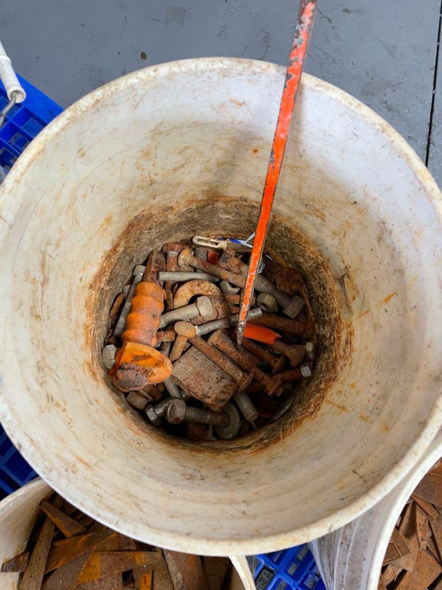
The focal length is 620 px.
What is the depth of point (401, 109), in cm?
94.7
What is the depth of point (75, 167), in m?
0.593
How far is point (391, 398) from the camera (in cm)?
59.1
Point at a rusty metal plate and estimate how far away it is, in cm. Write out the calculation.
Pixel: (203, 379)
Edges: (178, 359), (228, 400)
Size in pixels = √((228 - 178)² + (400 - 359)²) = 65 px
True size ≈ 8.0 cm
Depth = focal length × true size / size in pixels = 620 × 8.0 / 65 = 76.3 cm
